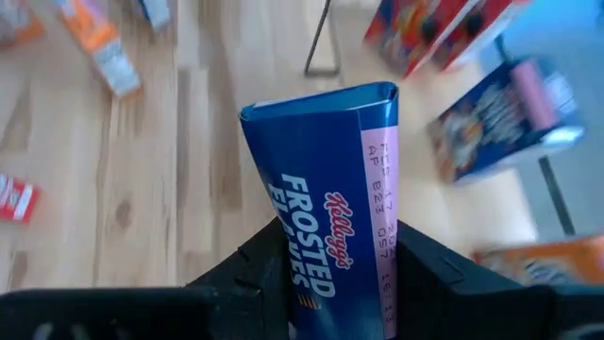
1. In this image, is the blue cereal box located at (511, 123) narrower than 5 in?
yes
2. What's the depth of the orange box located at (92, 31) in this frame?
about 33.4 cm
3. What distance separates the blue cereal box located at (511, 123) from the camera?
about 24.5 cm
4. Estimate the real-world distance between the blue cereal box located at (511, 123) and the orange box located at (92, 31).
about 42.7 cm
